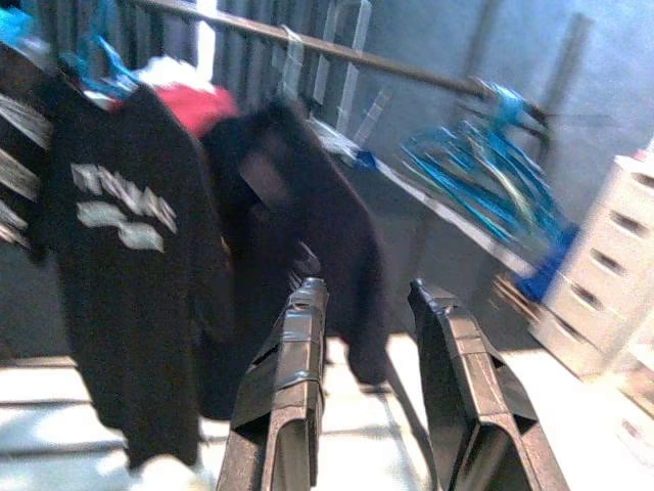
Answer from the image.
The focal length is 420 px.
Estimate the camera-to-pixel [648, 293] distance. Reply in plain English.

Looks like 119.0 centimeters.

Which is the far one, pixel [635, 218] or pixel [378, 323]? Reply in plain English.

I think pixel [635, 218].

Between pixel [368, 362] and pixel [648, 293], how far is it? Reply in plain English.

112.4 centimeters

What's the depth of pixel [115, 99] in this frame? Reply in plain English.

The camera is 49.0 centimeters from pixel [115, 99].

